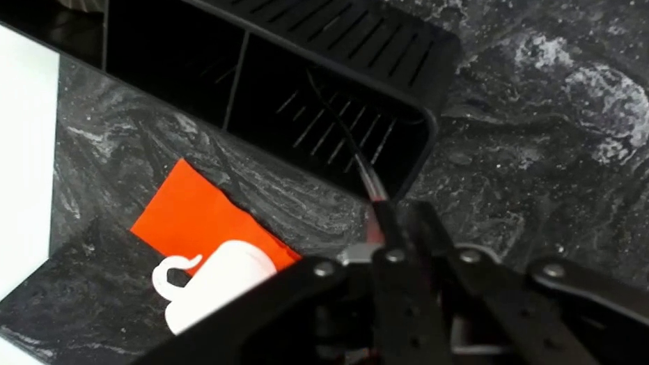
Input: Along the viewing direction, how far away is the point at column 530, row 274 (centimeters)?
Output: 12.3
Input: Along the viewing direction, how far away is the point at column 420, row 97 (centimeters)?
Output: 22.2
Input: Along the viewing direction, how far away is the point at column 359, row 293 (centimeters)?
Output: 12.2
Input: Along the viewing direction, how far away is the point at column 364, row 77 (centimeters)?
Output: 22.3
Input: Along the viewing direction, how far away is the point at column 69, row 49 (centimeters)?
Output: 27.1
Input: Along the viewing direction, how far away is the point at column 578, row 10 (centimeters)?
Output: 27.7
